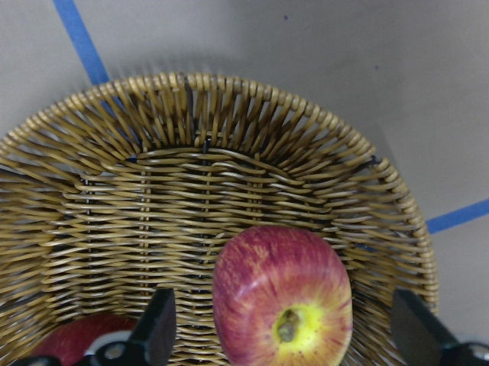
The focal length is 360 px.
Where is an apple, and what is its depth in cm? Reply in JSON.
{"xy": [283, 291], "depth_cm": 15.1}
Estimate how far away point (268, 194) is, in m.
0.21
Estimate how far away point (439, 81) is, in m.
0.20
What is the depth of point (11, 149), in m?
0.16
